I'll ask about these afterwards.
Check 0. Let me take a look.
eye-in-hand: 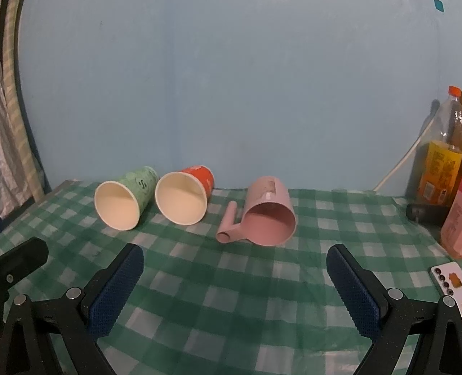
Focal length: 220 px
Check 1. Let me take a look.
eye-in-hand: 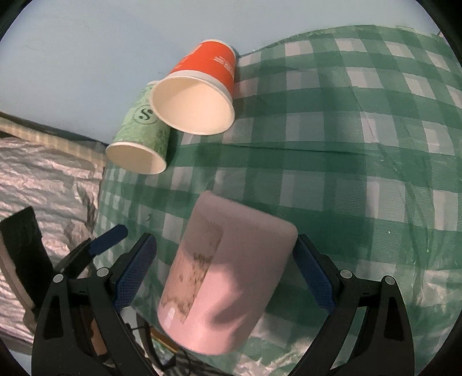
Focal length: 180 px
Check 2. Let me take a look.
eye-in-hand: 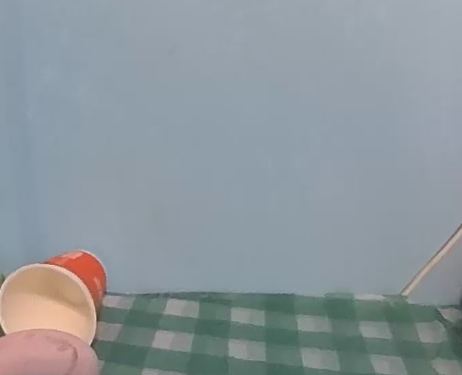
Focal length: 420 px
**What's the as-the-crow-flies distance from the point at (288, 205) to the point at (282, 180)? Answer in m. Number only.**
0.027

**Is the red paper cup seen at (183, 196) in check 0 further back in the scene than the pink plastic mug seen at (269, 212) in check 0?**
yes

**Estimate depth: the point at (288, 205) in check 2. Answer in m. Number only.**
0.429

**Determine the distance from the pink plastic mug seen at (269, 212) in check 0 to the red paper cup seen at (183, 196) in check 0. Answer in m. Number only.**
0.156

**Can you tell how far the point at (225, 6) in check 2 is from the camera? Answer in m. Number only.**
0.376

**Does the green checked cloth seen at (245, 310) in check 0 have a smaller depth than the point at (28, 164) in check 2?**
yes

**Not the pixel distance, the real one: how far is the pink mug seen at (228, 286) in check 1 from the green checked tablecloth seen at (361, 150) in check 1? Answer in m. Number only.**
0.131

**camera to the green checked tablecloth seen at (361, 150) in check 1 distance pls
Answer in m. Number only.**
0.105

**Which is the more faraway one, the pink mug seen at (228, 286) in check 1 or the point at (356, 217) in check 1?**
point at (356, 217) in check 1

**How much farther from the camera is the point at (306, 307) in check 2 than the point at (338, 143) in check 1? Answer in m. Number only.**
0.316

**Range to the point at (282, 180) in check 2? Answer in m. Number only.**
0.422

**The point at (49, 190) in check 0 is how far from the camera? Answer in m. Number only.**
0.558

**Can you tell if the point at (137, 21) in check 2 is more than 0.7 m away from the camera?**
no

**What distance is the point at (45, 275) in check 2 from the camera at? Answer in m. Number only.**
0.311

